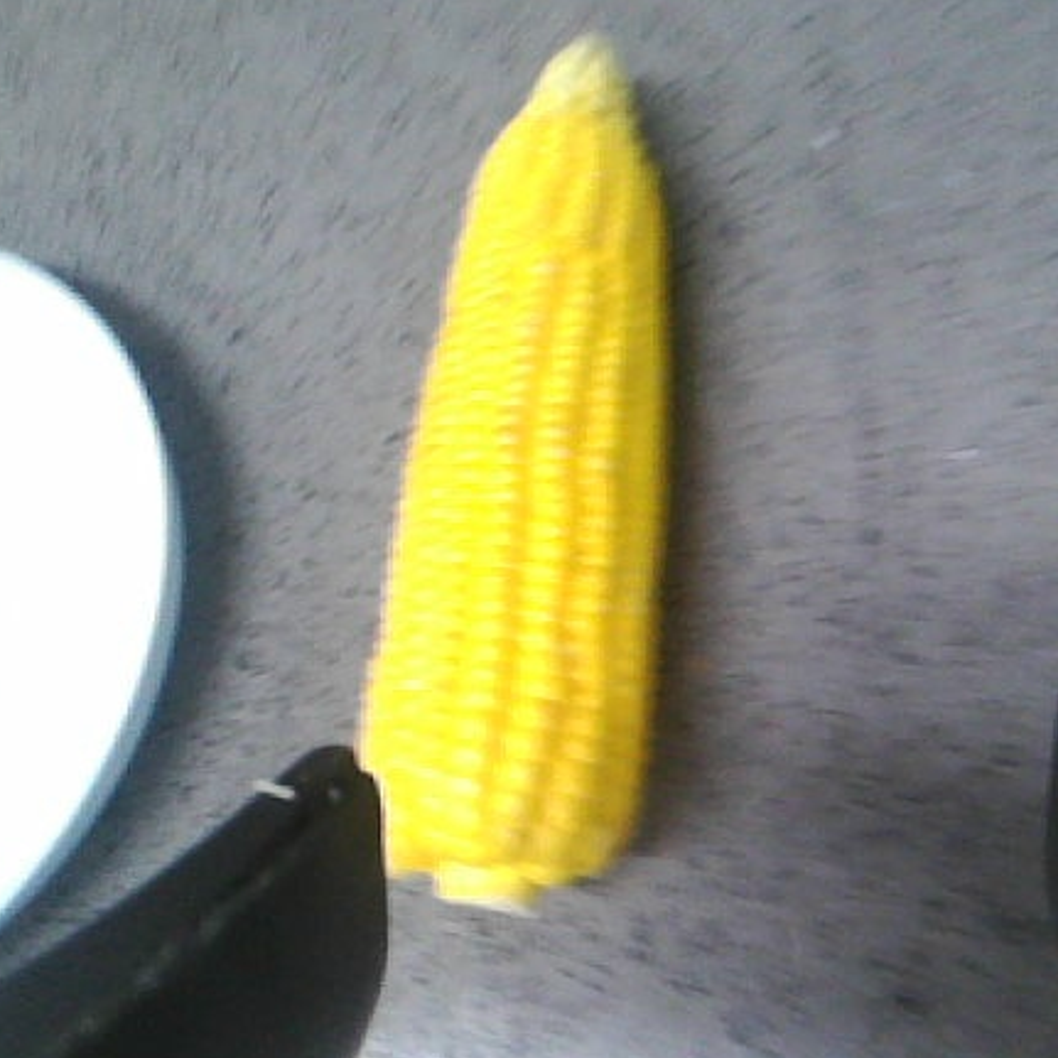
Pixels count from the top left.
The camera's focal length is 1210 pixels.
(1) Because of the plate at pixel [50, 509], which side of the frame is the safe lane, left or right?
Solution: right
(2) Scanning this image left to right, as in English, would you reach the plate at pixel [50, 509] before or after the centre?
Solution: before
